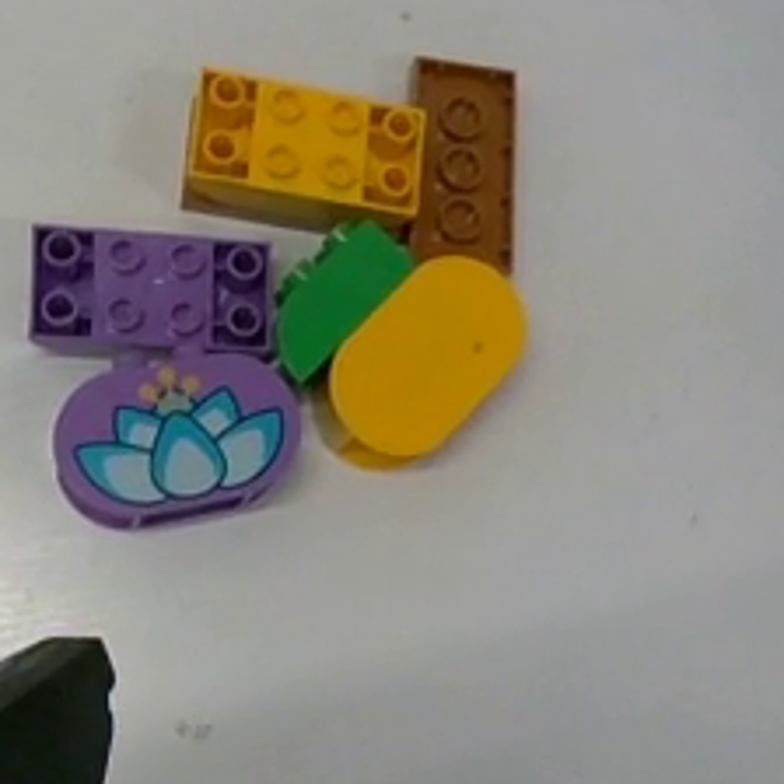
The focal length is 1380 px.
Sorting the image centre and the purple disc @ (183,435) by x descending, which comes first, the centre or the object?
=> the centre
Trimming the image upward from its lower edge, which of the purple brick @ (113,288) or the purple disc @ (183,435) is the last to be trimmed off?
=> the purple brick
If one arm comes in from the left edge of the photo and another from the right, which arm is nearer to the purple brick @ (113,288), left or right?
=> left
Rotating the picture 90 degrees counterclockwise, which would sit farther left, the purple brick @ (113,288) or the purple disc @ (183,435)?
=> the purple brick
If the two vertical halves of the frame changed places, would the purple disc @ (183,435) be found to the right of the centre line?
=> yes
